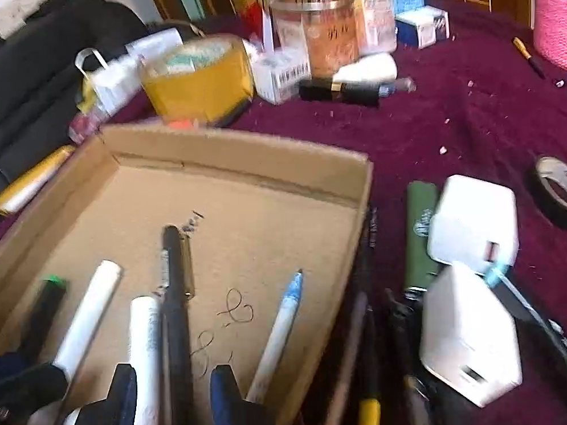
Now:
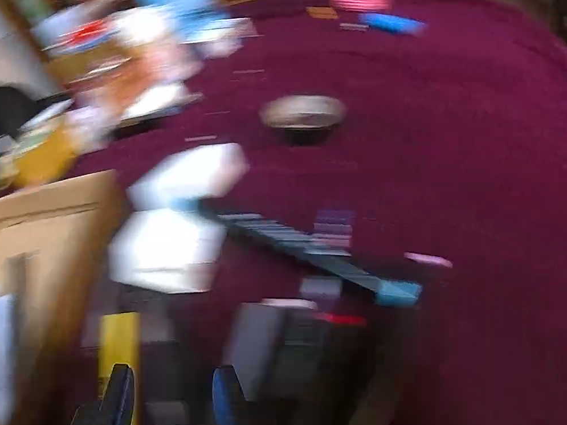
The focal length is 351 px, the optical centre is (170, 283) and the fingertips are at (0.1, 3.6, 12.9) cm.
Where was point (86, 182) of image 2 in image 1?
[328, 159]
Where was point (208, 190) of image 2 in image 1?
[507, 257]
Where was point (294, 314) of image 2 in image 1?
out of view
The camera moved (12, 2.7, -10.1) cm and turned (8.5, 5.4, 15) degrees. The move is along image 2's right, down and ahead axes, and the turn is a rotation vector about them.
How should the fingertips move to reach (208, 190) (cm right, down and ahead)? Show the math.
Same point in image 1: (507, 257)
Lens distortion: too large to triangulate
Depth ≈ 22.9 cm
Right of the camera = (x − centre x) × depth ÷ focal length = (208 − 170) × 22.9 ÷ 351 = 2.5 cm
Down from the camera = (y − centre y) × depth ÷ focal length = (190 − 283) × 22.9 ÷ 351 = -6.1 cm
Offset = (right, down, depth) − fingertips = (2.5, -6.1, 22.9) − (0.1, 3.6, 12.9) = (2.4, -9.7, 10.0) cm
Would the fingertips close on that exact spot? no
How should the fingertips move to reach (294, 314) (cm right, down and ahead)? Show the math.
Same point in image 1: out of view, so can't triangulate
Depth ≈ 17.3 cm
Right of the camera ≈ 6.4 cm
Down from the camera ≈ 1.6 cm
Offset = (right, down, depth) − fingertips = (6.4, 1.6, 17.3) − (0.1, 3.6, 12.9) = (6.3, -2.0, 4.4) cm
Would the fingertips close on that exact spot? no
